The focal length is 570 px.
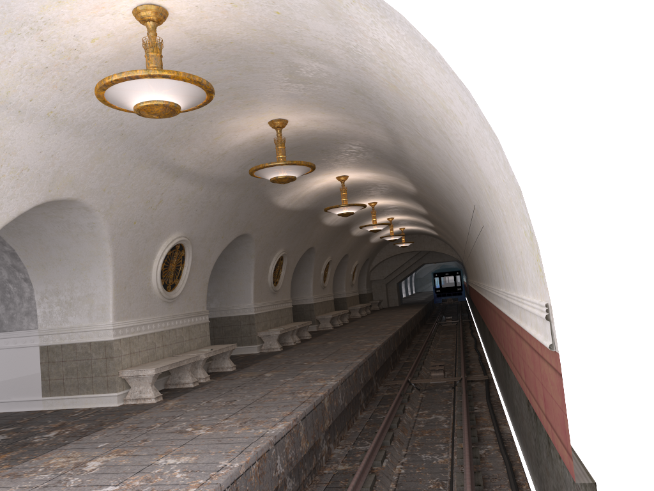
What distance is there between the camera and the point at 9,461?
5732 mm

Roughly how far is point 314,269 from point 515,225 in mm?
16475

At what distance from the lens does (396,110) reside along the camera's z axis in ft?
20.4

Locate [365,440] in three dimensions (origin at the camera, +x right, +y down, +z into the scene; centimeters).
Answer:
(62, 310, 903)

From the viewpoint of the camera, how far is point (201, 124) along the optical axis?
789cm

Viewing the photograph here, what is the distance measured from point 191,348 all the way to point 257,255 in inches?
151

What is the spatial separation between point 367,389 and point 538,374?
8187 millimetres

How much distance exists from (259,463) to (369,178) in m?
9.28

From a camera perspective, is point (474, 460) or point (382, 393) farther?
point (382, 393)

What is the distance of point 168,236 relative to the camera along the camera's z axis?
31.9 ft

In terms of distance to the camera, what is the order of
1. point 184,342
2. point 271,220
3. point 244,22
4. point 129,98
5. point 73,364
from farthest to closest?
1. point 271,220
2. point 184,342
3. point 73,364
4. point 244,22
5. point 129,98

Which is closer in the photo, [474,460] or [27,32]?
[27,32]

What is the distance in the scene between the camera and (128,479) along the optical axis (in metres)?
4.75

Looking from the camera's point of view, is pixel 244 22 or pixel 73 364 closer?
pixel 244 22

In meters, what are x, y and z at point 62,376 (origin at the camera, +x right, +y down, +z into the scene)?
(-4.02, 1.99, 8.63)

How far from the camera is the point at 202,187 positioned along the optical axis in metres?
9.75

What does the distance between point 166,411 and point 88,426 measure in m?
0.97

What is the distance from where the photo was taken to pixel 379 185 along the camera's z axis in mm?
14529

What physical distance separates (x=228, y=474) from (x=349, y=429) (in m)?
5.49

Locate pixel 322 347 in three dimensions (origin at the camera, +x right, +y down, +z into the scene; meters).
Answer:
(-0.12, 2.53, 14.06)

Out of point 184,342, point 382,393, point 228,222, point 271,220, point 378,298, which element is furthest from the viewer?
point 378,298

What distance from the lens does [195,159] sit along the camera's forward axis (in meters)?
8.78

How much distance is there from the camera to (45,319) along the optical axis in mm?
8757
